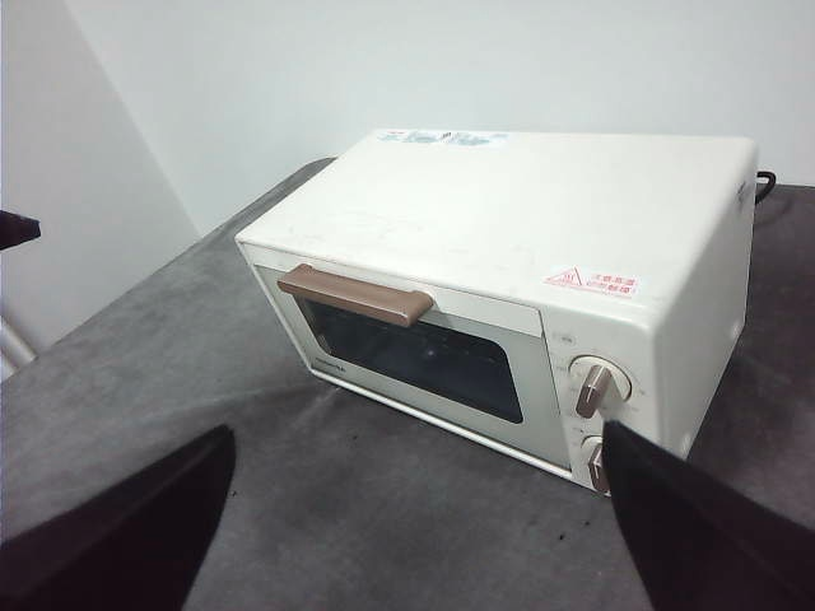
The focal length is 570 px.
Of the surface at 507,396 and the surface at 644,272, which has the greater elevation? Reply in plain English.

The one that's higher is the surface at 644,272.

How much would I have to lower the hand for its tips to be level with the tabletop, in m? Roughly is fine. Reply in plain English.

To bring its tips level with the tabletop, the hand must descend 0.32 m.

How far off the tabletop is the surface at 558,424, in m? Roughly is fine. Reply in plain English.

The surface at 558,424 is 0.09 m above the tabletop.

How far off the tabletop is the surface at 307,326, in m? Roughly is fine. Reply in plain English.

Relative to the tabletop, the height of the surface at 307,326 is 0.10 m.

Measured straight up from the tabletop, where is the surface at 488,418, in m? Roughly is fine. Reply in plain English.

Measured up from the tabletop, the surface at 488,418 is at 0.06 m.

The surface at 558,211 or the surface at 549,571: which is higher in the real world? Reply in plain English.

The one that's higher is the surface at 558,211.

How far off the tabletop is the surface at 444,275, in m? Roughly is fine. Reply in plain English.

The surface at 444,275 is 0.20 m above the tabletop.

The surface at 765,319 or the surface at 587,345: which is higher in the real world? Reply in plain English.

Of the surface at 765,319 and the surface at 587,345, the surface at 587,345 is higher.

